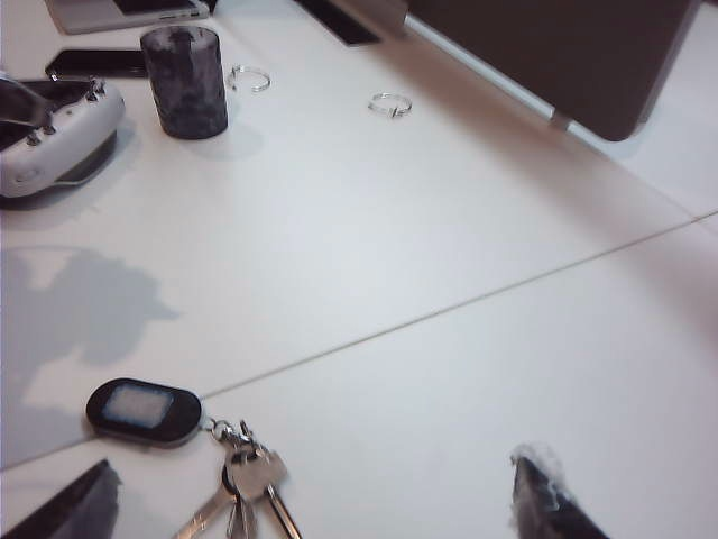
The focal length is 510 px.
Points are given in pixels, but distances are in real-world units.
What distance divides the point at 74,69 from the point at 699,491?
0.782 meters

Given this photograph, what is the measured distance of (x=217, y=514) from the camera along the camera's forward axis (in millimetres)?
278

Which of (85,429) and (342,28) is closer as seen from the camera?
(85,429)

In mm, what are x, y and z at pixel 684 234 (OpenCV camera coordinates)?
(309, -33, 496)

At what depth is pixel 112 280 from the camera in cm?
40.2

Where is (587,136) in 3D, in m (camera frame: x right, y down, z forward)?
(0.272, -0.161, 0.629)

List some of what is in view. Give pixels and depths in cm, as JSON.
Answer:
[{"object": "white handheld controller", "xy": [51, 139], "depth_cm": 44.4}, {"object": "dark cylinder cup", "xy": [185, 80], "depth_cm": 51.6}]

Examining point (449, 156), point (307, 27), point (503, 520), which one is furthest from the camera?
point (307, 27)

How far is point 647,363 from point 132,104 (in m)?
0.598

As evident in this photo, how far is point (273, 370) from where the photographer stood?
13.87 inches

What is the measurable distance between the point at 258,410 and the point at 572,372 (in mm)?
221

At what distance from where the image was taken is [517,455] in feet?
1.043

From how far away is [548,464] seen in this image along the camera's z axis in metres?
0.315

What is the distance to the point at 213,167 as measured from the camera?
0.526 meters

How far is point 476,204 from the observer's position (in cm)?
51.0

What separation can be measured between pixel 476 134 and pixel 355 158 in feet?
0.531

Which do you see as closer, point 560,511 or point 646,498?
point 560,511

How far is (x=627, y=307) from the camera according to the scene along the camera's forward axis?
41.8 cm
